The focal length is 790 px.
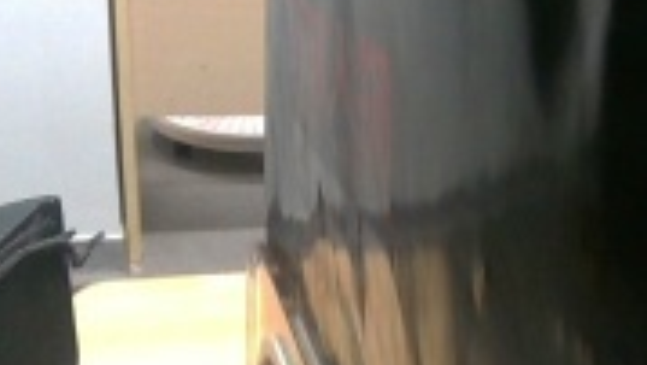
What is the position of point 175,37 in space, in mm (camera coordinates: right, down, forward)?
(-271, -265, 1445)

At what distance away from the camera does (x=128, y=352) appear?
1.360ft

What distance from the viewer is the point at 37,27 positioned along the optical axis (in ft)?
4.528

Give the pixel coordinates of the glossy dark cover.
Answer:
(594, 196)

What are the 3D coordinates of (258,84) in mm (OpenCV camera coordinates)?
(-124, -188, 1512)

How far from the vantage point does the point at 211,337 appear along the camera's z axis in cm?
43.0

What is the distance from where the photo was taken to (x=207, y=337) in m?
0.429

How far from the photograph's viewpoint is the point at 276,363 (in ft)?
0.662

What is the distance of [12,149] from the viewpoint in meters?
1.465

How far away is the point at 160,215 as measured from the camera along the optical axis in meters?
1.789

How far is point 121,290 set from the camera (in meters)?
0.465
